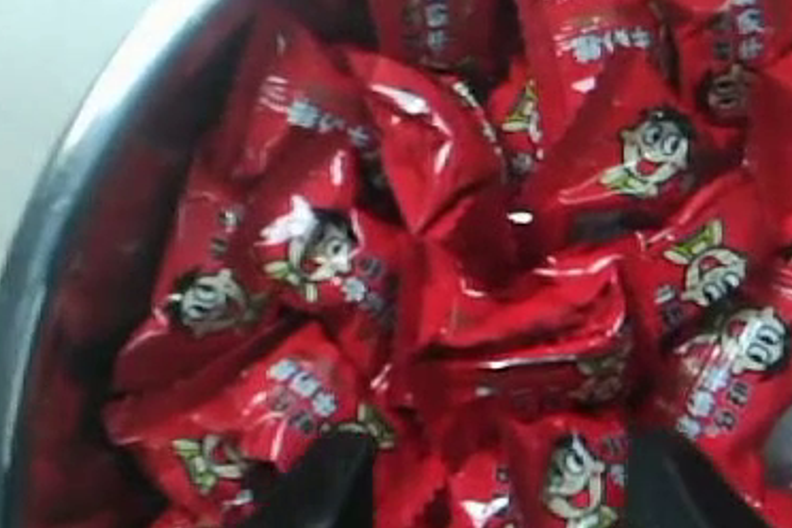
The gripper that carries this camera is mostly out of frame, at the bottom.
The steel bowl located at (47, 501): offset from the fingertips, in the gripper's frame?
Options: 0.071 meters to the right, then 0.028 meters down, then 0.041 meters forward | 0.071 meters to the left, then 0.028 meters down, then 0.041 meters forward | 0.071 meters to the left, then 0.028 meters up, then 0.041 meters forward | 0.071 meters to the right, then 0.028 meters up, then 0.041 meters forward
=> 0.071 meters to the left, then 0.028 meters down, then 0.041 meters forward
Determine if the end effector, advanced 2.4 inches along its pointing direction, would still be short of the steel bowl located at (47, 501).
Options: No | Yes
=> No
